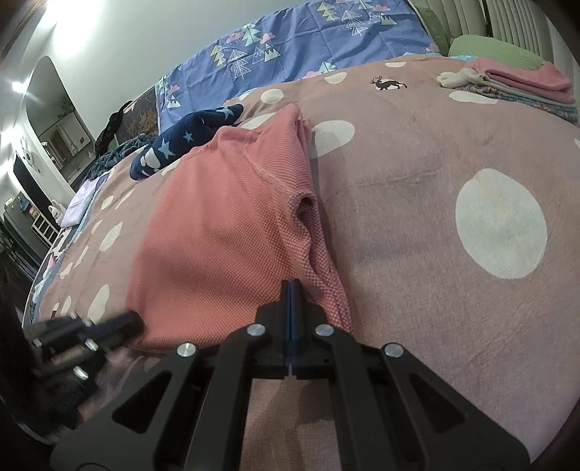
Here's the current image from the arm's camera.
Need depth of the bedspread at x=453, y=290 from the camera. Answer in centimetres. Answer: about 8.0 centimetres
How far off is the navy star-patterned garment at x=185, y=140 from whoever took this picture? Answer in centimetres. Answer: about 42.2 centimetres
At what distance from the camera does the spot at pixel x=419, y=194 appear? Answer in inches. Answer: about 4.6 inches
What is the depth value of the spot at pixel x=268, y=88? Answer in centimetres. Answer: about 60.9 centimetres
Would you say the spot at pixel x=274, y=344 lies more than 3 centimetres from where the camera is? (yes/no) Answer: yes
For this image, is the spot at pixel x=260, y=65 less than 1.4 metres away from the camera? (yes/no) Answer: yes
